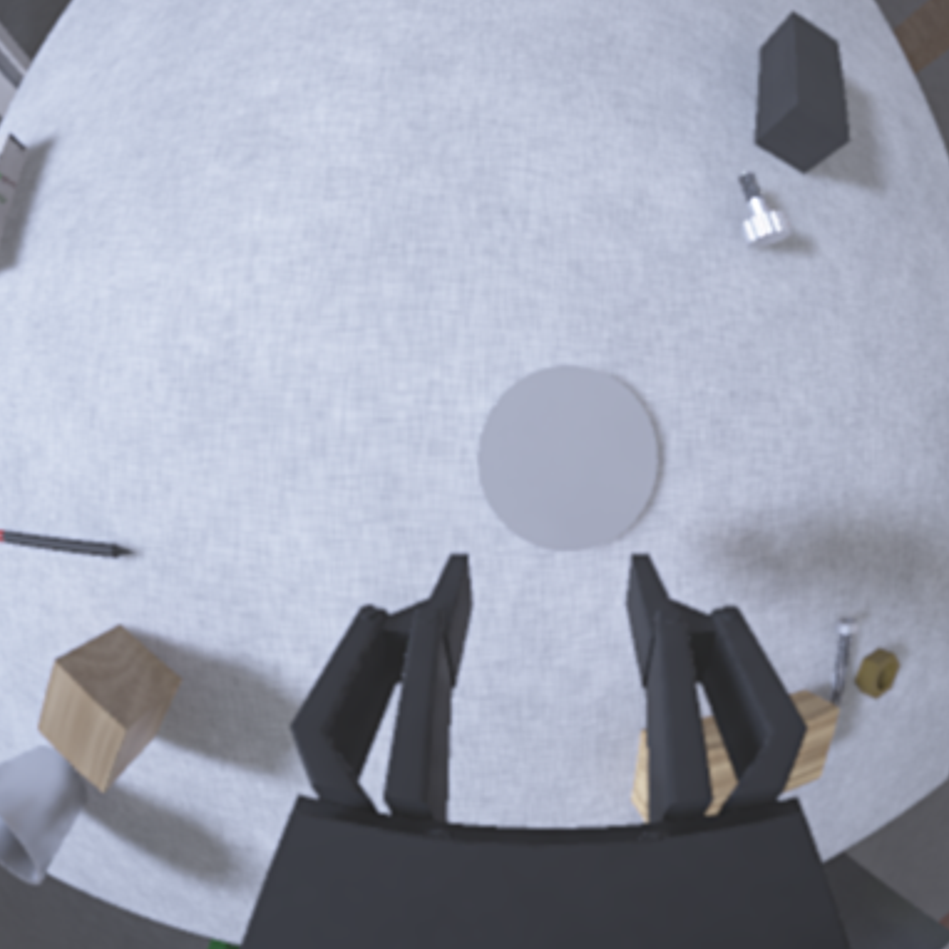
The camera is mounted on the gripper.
In this image, is the spot at pixel (68, 319) less than 20cm from the tips of the fingers?
No.

Find the left/right offset of the pen relative to the tips of the gripper. Roughly is fine.
Left 26cm.

My fingers vs the bolt @ (763, 219): how far apart, left to right? Roughly is fine.
Right 12cm.

To line the hand up with the nut, how far left or right, and how far up or down? Roughly is fine.
Right 23cm; down 16cm.

sideways offset the block @ (801, 95) vs gripper
Roughly is fine.
Right 16cm.

Please report the distance between the fingertips and the coaster @ (567, 458). Roughly is fine.
Roughly 9cm.

Which is closer to your fingertips, the block @ (108, 704) or the bolt @ (840, 657)?
The block.

Lateral offset, tool tip to the spot at pixel (85, 460)? Roughly is fine.
Left 24cm.

